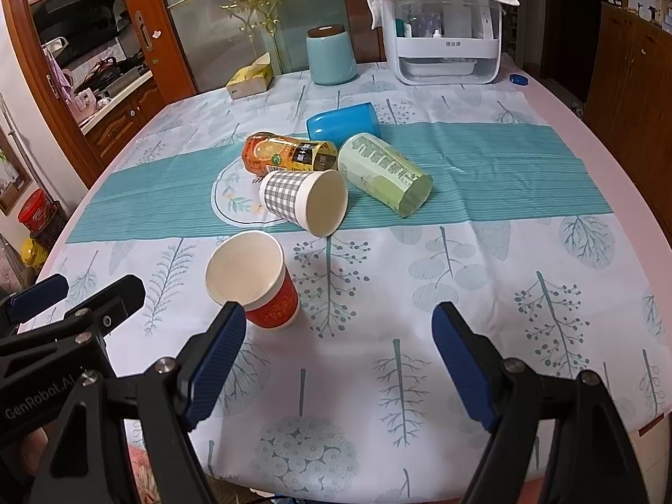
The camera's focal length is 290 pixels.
grip width for the checkered paper cup at pixel 312,200 ... 6.0cm
the checkered paper cup at pixel 312,200 longest dimension ... 9.6cm
